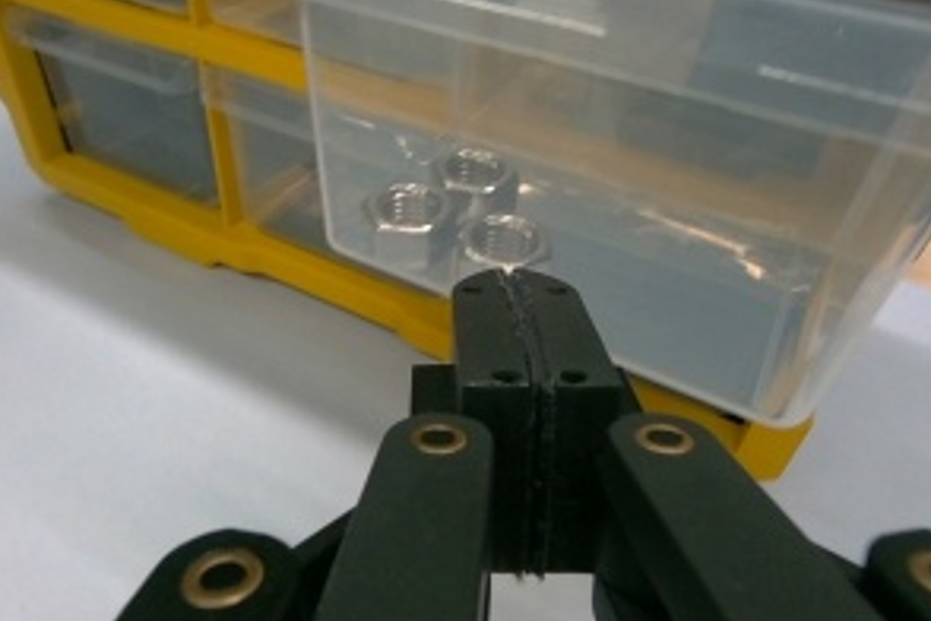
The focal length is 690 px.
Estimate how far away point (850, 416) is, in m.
0.289
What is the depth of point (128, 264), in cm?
33.9
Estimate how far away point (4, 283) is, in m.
0.323
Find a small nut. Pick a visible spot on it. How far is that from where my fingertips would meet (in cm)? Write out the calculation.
Where the fingertips would meet: at (502, 325), depth ≈ 11.2 cm
Small nut: at (410, 210), depth ≈ 15.5 cm
Forward = object depth - fingertip depth = 15.5 - 11.2 = 4.3 cm
Right of the fingertips ≈ -1.7 cm
Down from the fingertips ≈ -2.3 cm
Straight-line distance = √(forward² + right² + down²) = √(4.3² + (-1.7)² + (-2.3)²) = 5.2 cm
